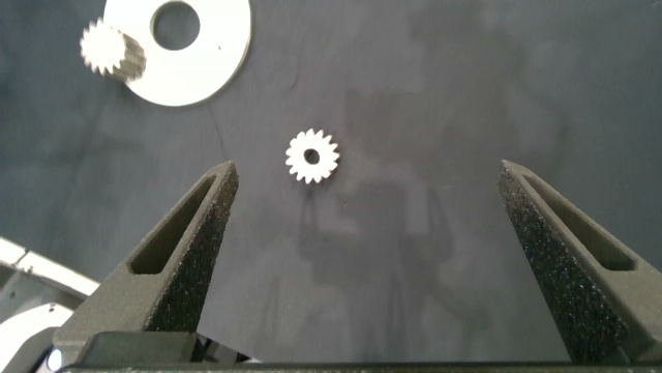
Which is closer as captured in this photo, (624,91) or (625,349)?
(625,349)

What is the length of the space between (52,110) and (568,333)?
1.406 feet

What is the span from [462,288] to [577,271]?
0.729 feet

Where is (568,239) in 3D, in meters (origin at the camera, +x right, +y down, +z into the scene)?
(0.059, 0.013, 0.085)

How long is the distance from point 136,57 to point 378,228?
10.32 inches

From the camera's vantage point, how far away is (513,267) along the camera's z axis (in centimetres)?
28.1

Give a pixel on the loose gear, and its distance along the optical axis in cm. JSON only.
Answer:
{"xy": [312, 156], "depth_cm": 28.3}

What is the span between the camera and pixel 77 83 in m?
0.322

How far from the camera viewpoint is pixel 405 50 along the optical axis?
0.942 ft

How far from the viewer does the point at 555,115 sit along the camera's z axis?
0.902ft

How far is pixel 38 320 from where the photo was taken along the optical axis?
0.353 m

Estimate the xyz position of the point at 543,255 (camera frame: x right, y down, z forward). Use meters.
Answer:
(0.059, 0.020, 0.095)

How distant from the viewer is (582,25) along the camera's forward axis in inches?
10.67

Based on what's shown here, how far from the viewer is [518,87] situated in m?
0.278

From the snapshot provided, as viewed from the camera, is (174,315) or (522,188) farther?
(522,188)

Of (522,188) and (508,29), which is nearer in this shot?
(522,188)

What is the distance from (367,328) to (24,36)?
431mm

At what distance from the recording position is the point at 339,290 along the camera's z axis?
0.297 meters
